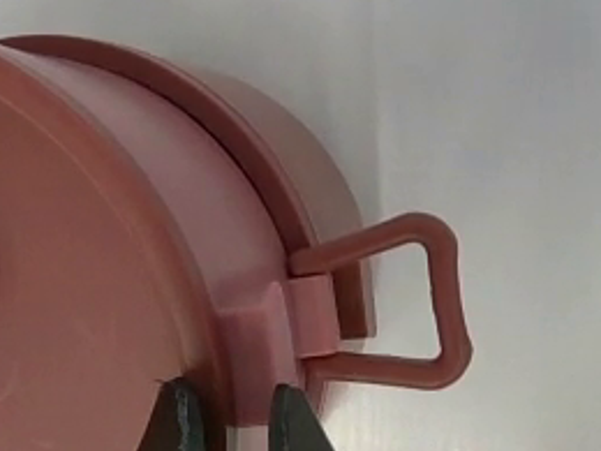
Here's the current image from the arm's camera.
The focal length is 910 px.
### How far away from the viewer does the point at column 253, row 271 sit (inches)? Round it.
Roughly 6 inches

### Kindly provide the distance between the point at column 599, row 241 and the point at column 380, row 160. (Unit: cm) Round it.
Roughly 7 centimetres

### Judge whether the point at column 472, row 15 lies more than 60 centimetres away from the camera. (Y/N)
N

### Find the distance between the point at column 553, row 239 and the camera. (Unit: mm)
Roughly 292 millimetres

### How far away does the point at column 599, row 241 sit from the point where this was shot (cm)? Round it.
Roughly 29 centimetres

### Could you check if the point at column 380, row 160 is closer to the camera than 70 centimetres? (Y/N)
Y

